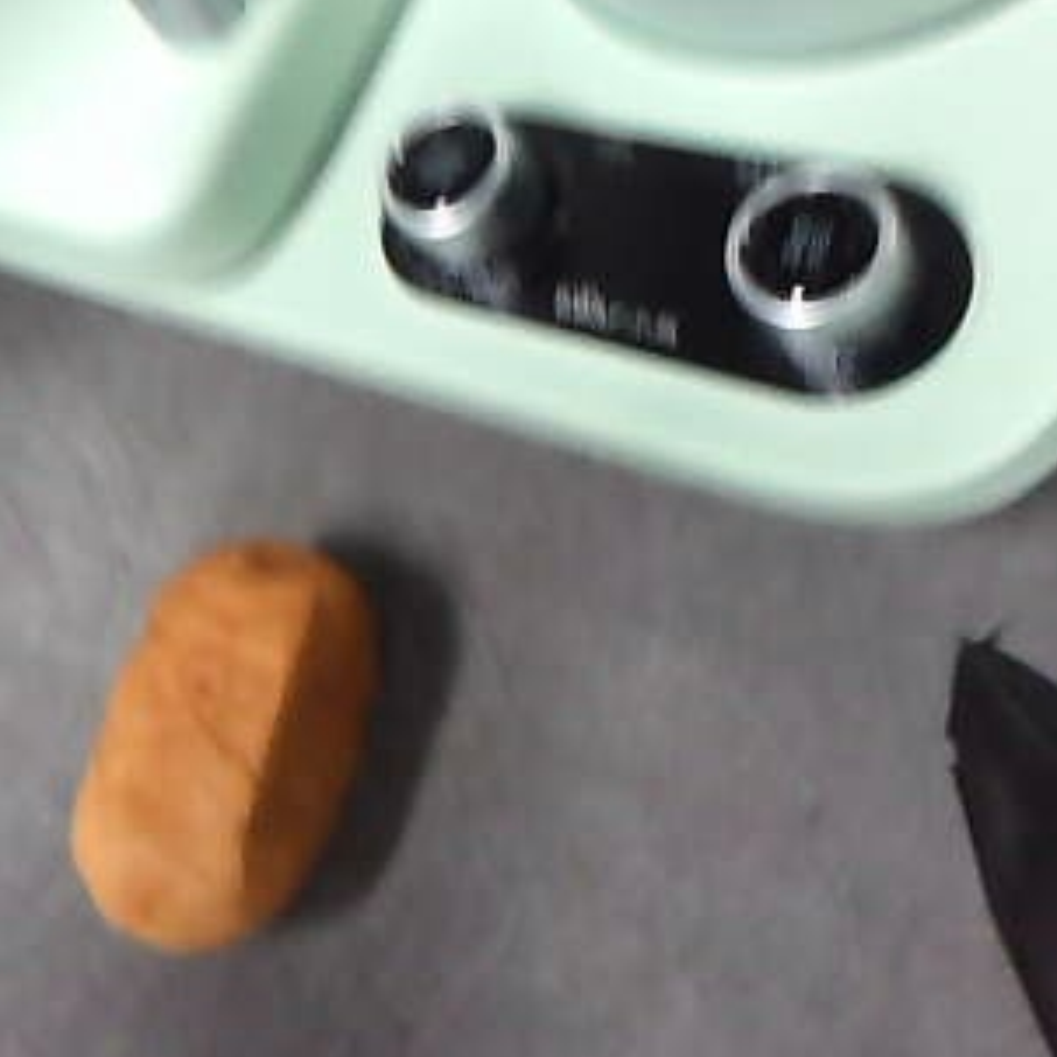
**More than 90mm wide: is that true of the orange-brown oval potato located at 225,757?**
No

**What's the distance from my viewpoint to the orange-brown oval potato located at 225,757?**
Estimated at 34.0cm.

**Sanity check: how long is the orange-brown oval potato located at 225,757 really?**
I'd guess 9.1cm.

